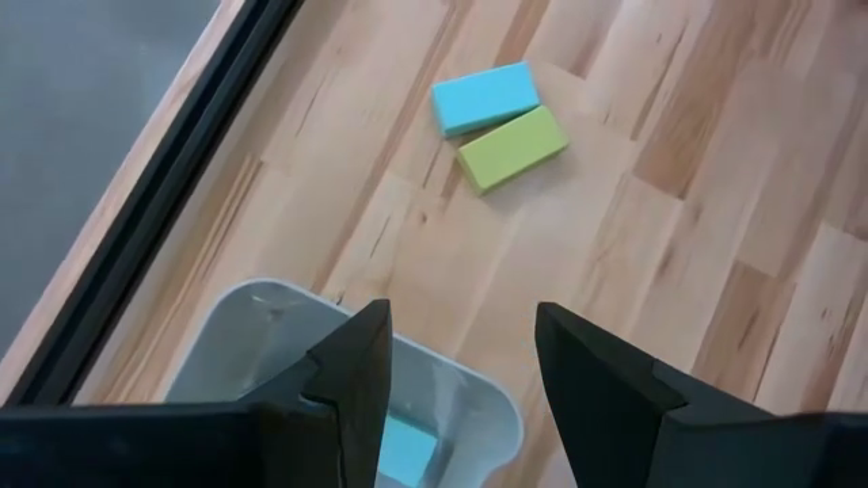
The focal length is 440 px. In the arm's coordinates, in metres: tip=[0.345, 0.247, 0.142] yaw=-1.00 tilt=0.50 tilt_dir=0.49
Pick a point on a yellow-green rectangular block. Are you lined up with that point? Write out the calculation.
Yellow-green rectangular block: at (529, 140)
Going straight down, the gripper lands at: (444, 317)
Gap right in the image ≈ 0.050 m
Gap up in the image ≈ 0.104 m
Image right, in the arm's axes = (cos(yaw), sin(yaw)) = (cos(-1.00), sin(-1.00)) = (0.540, -0.841)
Image up, in the arm's axes = (-sin(yaw), cos(yaw)) = (0.841, 0.540)
Move = gap right × image right + gap up × image up = 0.050 × (0.540, -0.841) + 0.104 × (0.841, 0.540) = (0.114, 0.014) m
Goal = tip + move = (0.345, 0.247) + (0.114, 0.014) = (0.459, 0.261) m
Length of the move = √(0.114² + 0.014²) = 0.115 m
Lined up (within 0.02 m)? 0.115 ≥ 0.02, so no
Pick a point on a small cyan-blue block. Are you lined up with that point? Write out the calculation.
Small cyan-blue block: at (480, 99)
Going straight down, the gripper lands at: (444, 317)
Gap right in the image ≈ 0.022 m
Gap up in the image ≈ 0.129 m
Image right, in the arm's axes = (cos(yaw), sin(yaw)) = (cos(-1.00), sin(-1.00)) = (0.540, -0.841)
Image up, in the arm's axes = (-sin(yaw), cos(yaw)) = (0.841, 0.540)
Move = gap right × image right + gap up × image up = 0.022 × (0.540, -0.841) + 0.129 × (0.841, 0.540) = (0.120, 0.051) m
Goal = tip + move = (0.345, 0.247) + (0.120, 0.051) = (0.465, 0.298) m
Length of the move = √(0.120² + 0.051²) = 0.130 m
Lined up (within 0.02 m)? 0.130 ≥ 0.02, so no
